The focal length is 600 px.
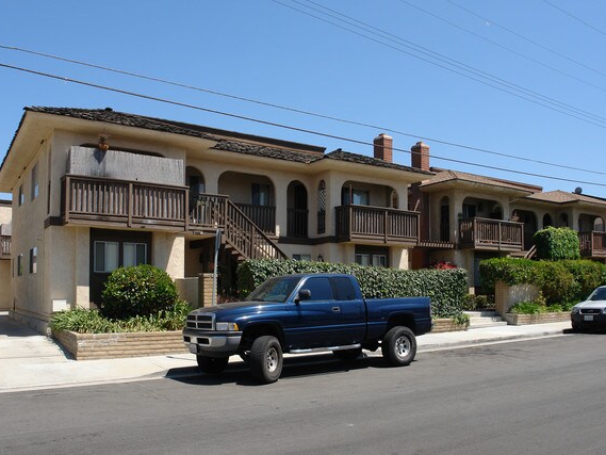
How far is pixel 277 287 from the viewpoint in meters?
12.6

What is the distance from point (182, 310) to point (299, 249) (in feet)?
30.2

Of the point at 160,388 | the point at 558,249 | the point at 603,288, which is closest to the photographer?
the point at 160,388

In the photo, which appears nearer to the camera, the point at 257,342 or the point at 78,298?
the point at 257,342

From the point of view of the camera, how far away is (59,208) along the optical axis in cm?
1762

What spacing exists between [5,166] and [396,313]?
1755cm

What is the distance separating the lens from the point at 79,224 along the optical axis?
16.9 meters

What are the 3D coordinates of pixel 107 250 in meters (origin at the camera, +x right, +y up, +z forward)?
(-5.97, -0.71, 18.38)

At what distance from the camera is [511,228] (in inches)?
1238

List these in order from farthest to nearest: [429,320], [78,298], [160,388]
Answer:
[78,298] → [429,320] → [160,388]

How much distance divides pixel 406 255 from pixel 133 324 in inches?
570

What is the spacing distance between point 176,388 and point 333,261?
47.3 ft

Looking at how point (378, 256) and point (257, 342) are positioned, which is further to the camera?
point (378, 256)

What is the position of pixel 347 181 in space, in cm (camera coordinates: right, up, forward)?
(192, 197, 2601)

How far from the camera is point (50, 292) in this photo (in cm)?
1753

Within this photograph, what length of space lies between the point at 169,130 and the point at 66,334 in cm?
700

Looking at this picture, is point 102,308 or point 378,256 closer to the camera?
point 102,308

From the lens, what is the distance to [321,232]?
83.5ft

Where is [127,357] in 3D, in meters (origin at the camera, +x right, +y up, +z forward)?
(-4.15, -3.07, 14.24)

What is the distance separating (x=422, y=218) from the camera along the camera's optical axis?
3133cm

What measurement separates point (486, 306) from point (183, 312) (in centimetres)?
1502

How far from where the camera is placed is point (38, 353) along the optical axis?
14.7 m

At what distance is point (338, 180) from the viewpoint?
81.9ft
